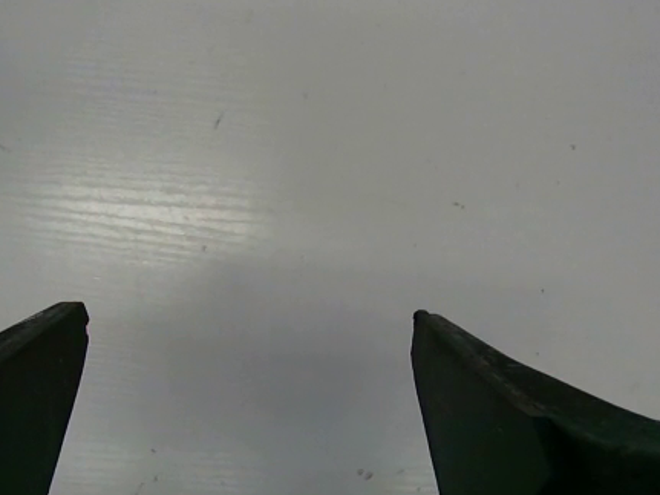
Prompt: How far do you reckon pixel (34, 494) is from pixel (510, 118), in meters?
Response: 0.317

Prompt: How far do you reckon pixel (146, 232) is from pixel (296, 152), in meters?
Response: 0.093

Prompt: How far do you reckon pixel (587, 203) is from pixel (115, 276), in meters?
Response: 0.271

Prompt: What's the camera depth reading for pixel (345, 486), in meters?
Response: 0.334

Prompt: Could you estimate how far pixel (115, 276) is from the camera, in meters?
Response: 0.312

